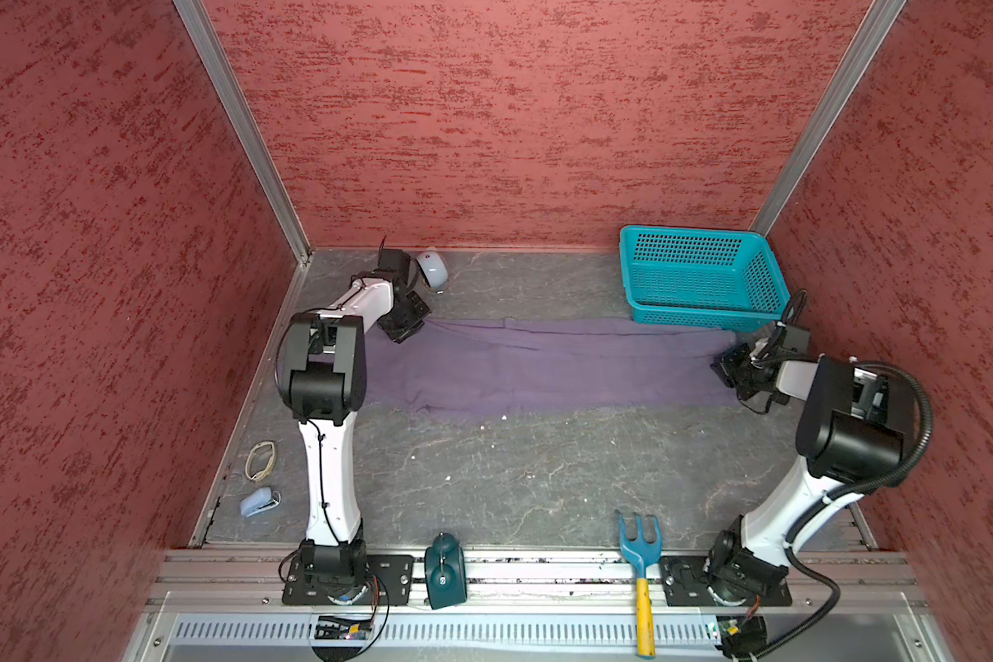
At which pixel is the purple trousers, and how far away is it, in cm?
(447, 369), 99.5 cm
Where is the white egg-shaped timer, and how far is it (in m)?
(434, 269), 1.098 m
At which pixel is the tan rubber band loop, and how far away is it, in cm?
(258, 476), 84.5 cm
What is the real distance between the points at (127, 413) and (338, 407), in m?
0.361
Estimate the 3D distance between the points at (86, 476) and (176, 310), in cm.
27.6
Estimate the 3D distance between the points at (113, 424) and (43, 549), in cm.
16.0
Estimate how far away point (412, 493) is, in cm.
84.8
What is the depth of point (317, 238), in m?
1.255
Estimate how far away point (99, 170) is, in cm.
64.4
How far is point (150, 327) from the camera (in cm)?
73.8
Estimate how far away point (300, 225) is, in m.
1.213
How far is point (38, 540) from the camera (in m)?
0.564
